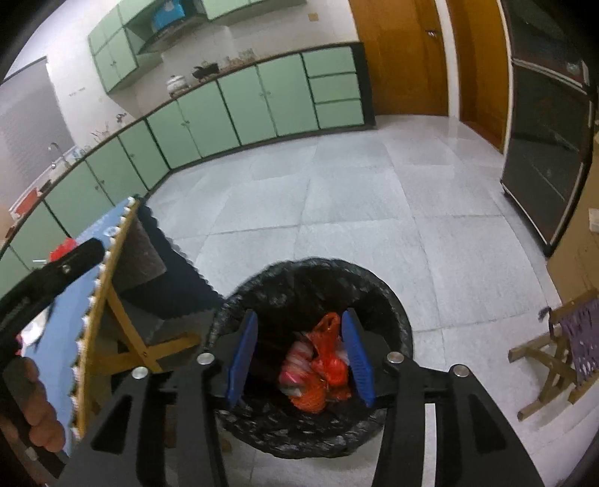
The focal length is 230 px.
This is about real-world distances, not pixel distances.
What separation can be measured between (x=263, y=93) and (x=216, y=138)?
0.639 metres

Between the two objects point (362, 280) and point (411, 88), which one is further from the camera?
point (411, 88)

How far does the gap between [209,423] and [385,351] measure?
0.234 ft

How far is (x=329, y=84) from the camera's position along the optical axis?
141.7cm

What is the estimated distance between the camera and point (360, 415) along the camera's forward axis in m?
0.260

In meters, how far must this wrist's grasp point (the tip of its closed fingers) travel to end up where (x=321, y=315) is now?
0.357

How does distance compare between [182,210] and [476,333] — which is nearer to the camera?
[476,333]

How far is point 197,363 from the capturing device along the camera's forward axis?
0.073 metres

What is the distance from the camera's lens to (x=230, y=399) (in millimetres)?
65

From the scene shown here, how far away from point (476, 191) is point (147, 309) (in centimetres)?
161.9

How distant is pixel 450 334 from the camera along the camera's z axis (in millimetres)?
535

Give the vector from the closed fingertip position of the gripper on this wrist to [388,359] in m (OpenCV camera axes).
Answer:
(0.032, 0.003, -0.053)

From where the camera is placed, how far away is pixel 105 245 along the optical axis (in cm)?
29.9

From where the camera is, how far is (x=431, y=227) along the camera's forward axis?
0.824m

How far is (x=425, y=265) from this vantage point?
28.10 inches

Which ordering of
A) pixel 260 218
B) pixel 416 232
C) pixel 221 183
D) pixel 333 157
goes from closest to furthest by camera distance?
pixel 416 232 → pixel 260 218 → pixel 333 157 → pixel 221 183

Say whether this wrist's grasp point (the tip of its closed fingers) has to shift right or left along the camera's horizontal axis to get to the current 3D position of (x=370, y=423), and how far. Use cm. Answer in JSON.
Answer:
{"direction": "right", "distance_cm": 8.9}

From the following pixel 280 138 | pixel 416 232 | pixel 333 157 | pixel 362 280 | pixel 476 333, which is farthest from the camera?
pixel 280 138

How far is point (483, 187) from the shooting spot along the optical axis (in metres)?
0.912

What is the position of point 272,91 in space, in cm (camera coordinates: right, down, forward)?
(-21.7, -132.7, 150.9)

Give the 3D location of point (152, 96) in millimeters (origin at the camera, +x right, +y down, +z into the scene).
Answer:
(-1840, -1986, 1919)

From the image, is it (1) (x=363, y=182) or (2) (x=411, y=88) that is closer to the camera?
(1) (x=363, y=182)

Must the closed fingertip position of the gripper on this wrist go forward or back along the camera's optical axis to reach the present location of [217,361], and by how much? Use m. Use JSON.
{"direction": "back", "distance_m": 0.052}

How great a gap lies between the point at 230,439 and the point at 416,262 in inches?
32.45

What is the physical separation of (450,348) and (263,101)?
79.20 inches

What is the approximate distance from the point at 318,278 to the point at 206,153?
213.1 cm

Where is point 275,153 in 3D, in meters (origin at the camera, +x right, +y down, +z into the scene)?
(-0.190, -0.811, 1.703)
